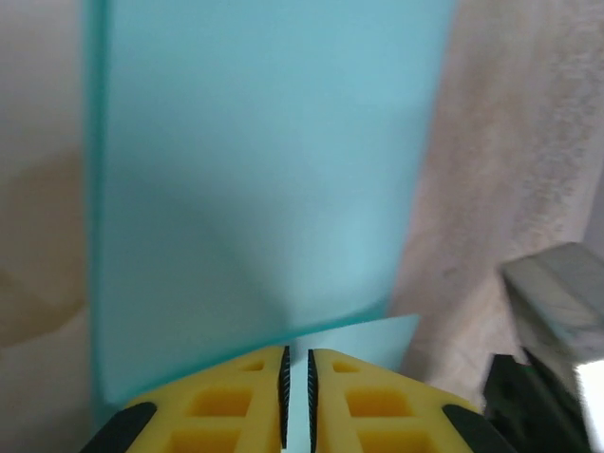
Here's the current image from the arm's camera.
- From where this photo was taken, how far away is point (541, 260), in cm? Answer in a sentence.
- Point (541, 260) appears at a camera distance of 10.4 cm.
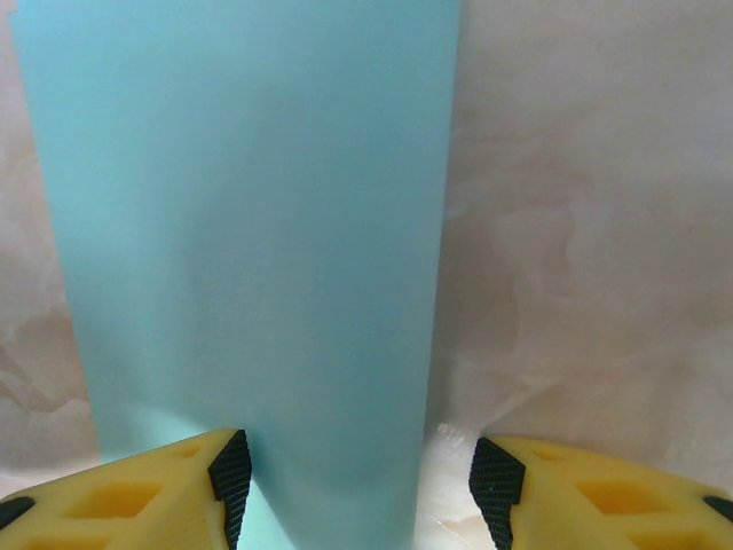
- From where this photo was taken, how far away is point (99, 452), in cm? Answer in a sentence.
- Point (99, 452) appears at a camera distance of 12.1 cm.
